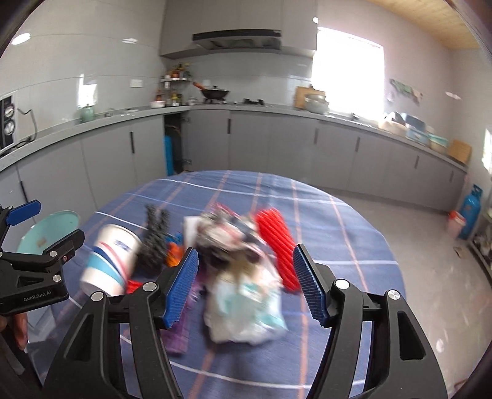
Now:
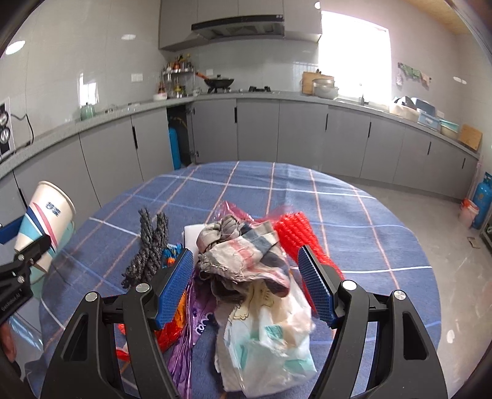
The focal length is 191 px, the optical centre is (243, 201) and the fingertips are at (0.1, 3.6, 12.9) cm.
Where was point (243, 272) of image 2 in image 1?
[230, 246]
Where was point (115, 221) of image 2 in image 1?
[120, 215]
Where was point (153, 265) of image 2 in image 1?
[161, 247]
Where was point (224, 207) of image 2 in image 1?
[217, 207]
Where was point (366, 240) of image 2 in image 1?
[336, 238]
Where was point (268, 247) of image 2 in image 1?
[250, 232]
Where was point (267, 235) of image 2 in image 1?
[250, 225]
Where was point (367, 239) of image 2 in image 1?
[337, 238]
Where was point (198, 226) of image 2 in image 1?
[196, 218]
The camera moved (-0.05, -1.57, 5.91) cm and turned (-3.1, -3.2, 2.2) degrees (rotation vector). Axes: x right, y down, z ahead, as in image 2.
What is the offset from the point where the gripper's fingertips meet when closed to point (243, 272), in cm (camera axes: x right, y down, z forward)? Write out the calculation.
Same point in image 1: (230, 246)
Lens distortion: small
Without the rotation = (230, 246) rotated by (3.1, 3.2, -2.2) degrees = (242, 235)
Disparity in y = 235 - 272 = -37 px
Pixels from centre = 235 - 201 = 34 px
Depth = (focal length * move down - pixels from centre * move ahead) / disparity = (191 * (-1.57) - 34 * 5.91) / (-37) = (-299.87 - 200.94) / (-37) = -500.81 / (-37) = 13.5 cm
Right of the camera ≈ 0.0 cm
Down from the camera ≈ 5.3 cm
Offset = (right, down, depth) - fingertips = (0.0, 5.3, 13.5) - (0.1, 3.6, 12.9) = (-0.1, 1.7, 0.6) cm
Between the fingers? maybe
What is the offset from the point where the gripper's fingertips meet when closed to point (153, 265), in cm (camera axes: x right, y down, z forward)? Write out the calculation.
Same point in image 1: (161, 247)
Lens distortion: too large to triangulate
Estimated depth ≈ 17.1 cm
Right of the camera ≈ -9.1 cm
Down from the camera ≈ 6.6 cm
Offset = (right, down, depth) - fingertips = (-9.1, 6.6, 17.1) - (0.1, 3.6, 12.9) = (-9.2, 3.0, 4.2) cm
Between the fingers? no
